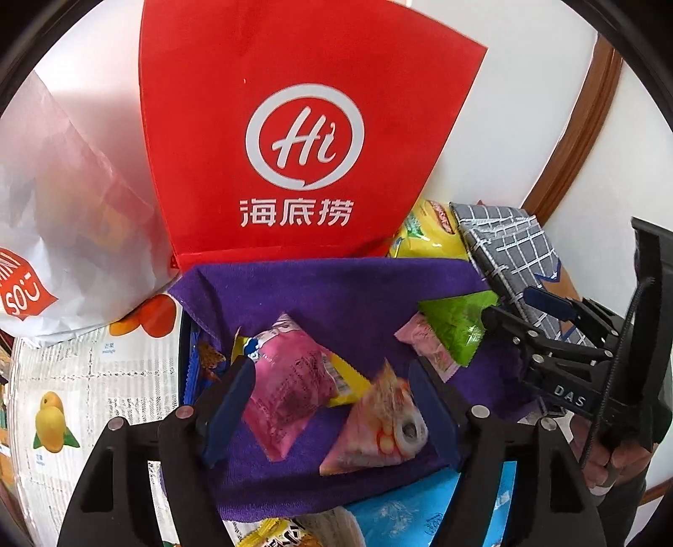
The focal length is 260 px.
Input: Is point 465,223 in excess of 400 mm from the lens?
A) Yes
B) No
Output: B)
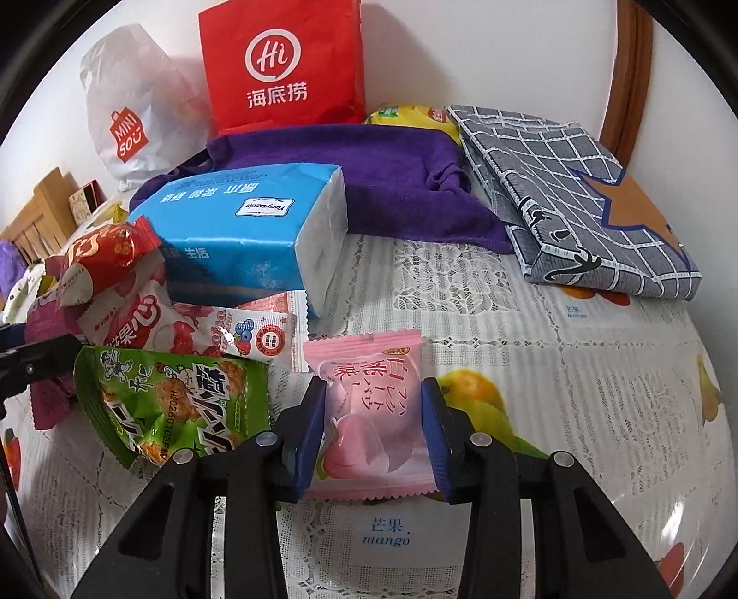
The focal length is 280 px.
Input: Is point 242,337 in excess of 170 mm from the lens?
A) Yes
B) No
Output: B)
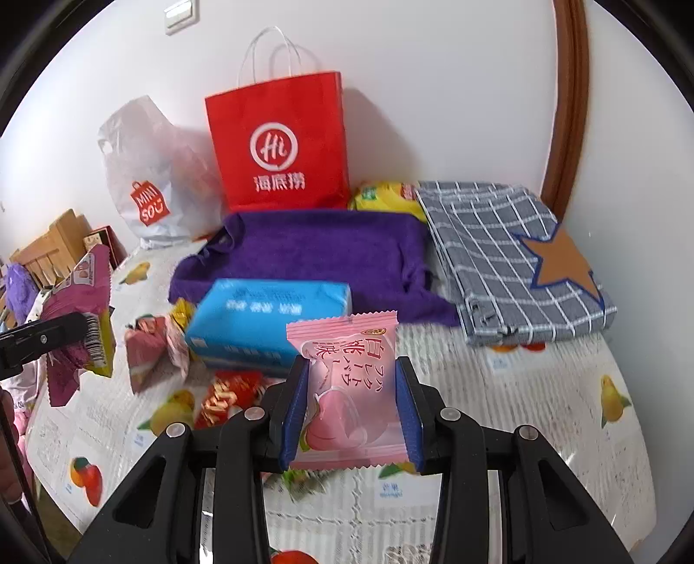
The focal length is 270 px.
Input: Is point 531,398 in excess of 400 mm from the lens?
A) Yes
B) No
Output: B)
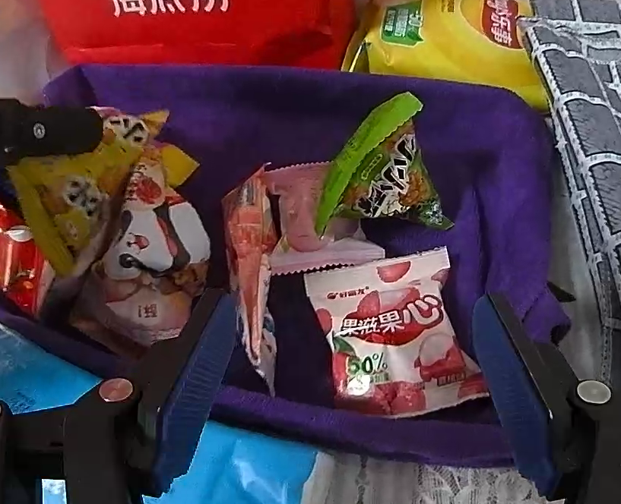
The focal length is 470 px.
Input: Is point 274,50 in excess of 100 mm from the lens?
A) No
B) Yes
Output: B)
